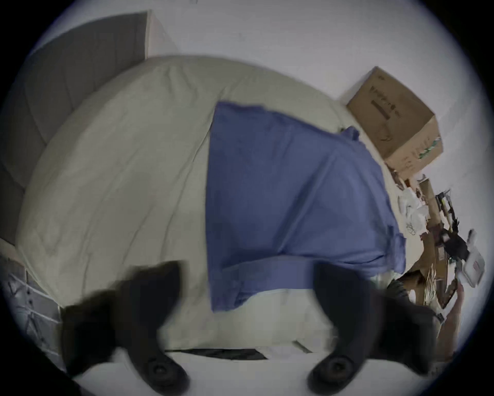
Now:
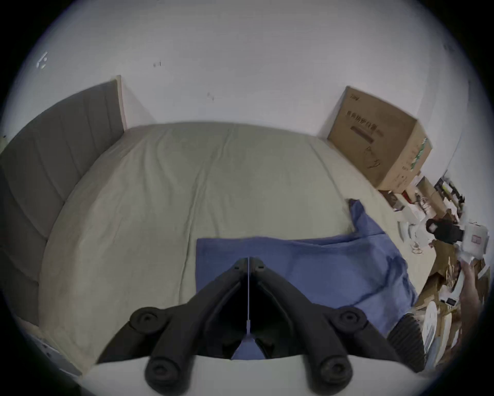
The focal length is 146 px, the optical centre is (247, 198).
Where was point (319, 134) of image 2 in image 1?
[340, 99]
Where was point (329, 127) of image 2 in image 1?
[349, 96]
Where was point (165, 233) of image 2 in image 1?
[187, 117]
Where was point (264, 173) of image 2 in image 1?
[287, 102]
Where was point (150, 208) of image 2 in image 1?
[174, 100]
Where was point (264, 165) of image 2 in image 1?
[287, 98]
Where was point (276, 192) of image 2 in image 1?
[298, 117]
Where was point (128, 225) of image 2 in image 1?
[146, 111]
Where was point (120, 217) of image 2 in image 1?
[138, 106]
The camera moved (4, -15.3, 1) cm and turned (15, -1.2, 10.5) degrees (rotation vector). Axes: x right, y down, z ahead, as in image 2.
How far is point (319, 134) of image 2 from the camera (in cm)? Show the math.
Same point in image 1: (340, 99)
Lens distortion: too large to triangulate
Depth by eye ≈ 100.4 cm
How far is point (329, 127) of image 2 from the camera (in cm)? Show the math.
Same point in image 1: (349, 96)
Lens distortion: too large to triangulate
Depth by eye ≈ 96.3 cm
